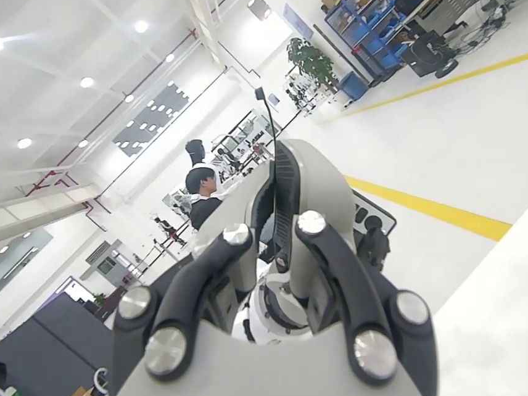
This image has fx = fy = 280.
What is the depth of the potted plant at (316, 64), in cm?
590.0
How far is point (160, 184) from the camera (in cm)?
727.4
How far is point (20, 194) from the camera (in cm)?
622.8
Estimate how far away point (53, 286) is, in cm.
601.3
